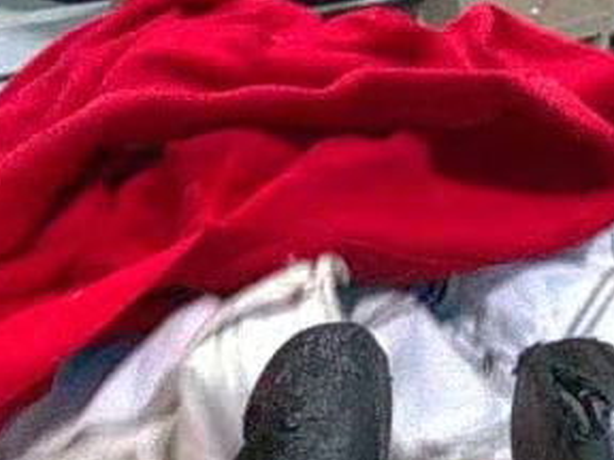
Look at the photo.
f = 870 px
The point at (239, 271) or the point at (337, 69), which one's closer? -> the point at (239, 271)
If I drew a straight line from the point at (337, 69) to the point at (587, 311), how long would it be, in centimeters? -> 12.6 cm
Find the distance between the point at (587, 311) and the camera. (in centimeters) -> 31.0 cm
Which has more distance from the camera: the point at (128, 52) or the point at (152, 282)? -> the point at (128, 52)
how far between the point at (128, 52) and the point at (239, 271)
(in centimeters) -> 10.0 cm
